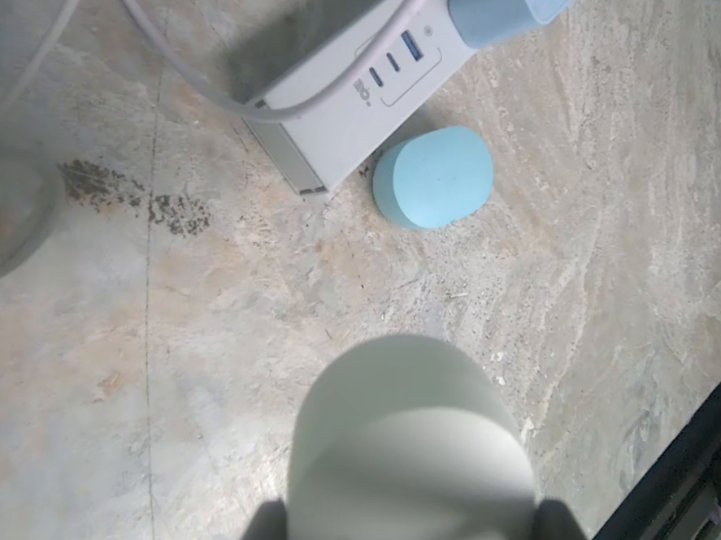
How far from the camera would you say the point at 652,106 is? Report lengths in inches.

About 14.1 inches.

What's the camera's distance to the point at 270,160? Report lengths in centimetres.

About 23.2 centimetres.

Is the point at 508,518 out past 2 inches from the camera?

Yes.

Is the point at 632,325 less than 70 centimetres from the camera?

Yes.

